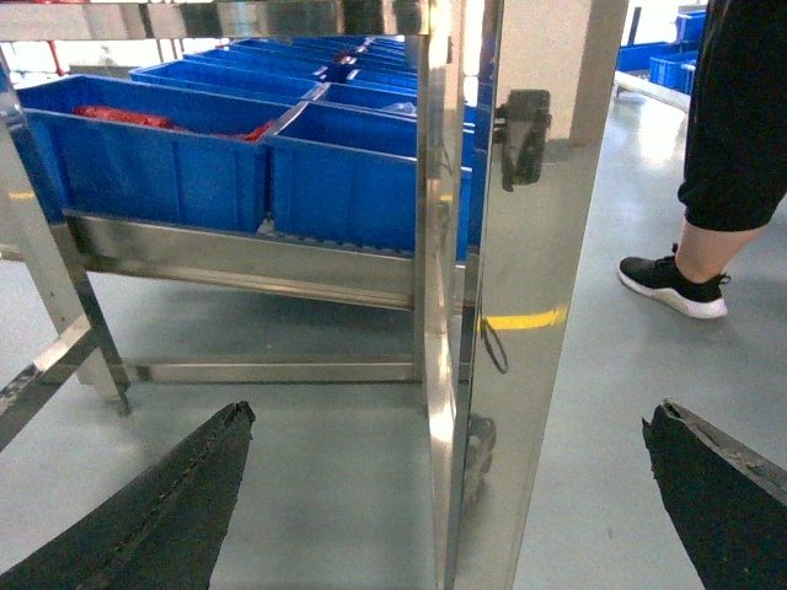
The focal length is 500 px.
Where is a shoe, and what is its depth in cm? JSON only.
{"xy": [670, 280], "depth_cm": 127.7}
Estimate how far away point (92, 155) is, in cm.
82.2
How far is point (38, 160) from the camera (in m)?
0.697
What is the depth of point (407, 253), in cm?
90.1
